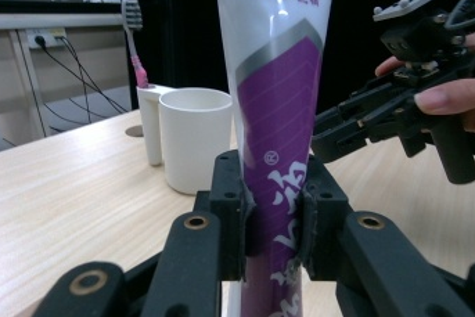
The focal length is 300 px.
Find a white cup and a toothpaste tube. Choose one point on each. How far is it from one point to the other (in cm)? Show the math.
White cup: at (193, 129), depth ~ 28.2 cm
Toothpaste tube: at (274, 18), depth ~ 6.9 cm
Gap in the image plane ~ 5.3 cm
Depth gap = 28.2 - 6.9 = 21.3 cm
Straight-line distance = sqrt(gap in the image plane**2 + depth gap**2) = sqrt(5.3**2 + 21.3**2) = 21.9 cm
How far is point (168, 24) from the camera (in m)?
1.313
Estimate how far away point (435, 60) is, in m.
0.227
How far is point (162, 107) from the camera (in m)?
0.285
